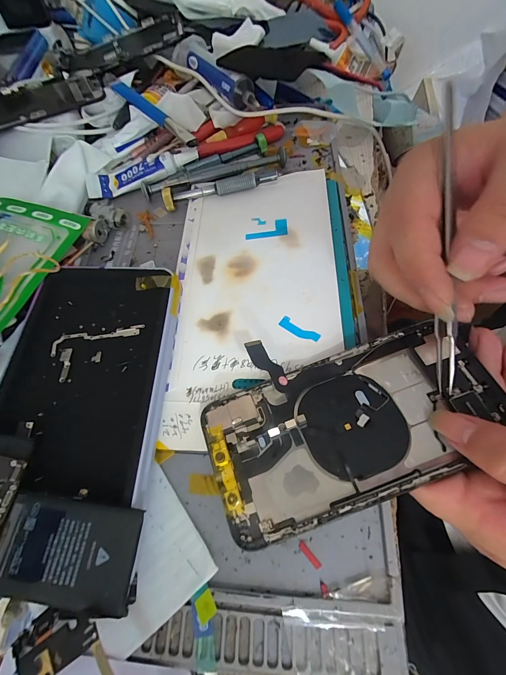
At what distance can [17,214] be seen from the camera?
0.219m

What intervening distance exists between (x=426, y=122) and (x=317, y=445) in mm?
394

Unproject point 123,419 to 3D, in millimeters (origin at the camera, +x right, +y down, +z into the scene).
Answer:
(-77, 49, 164)

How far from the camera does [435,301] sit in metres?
0.142

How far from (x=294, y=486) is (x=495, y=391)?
0.117 m

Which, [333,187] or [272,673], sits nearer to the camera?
[272,673]

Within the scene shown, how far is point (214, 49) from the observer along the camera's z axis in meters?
0.331

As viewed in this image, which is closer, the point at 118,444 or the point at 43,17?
the point at 118,444

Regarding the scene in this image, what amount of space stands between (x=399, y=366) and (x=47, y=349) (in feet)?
0.733

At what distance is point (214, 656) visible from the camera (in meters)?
0.125

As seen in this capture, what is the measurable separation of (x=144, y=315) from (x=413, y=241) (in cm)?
16.3

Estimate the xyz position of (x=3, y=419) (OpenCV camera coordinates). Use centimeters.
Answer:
(-14.8, 4.9, 15.8)

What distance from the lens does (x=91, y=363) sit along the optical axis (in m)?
0.179

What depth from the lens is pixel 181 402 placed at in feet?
0.573

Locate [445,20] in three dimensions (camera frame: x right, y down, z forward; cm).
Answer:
(43.2, -71.3, 69.6)

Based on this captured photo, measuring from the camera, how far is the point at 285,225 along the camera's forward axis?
23.1 cm

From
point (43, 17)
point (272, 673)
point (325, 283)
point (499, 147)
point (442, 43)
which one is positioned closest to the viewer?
point (272, 673)

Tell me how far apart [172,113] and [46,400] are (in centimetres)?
30.2

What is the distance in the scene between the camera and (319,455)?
0.154m

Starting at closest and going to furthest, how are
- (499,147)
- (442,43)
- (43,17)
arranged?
(499,147)
(43,17)
(442,43)

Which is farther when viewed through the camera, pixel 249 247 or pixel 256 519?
pixel 249 247

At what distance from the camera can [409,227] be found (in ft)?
0.478

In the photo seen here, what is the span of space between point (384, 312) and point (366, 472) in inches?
4.58
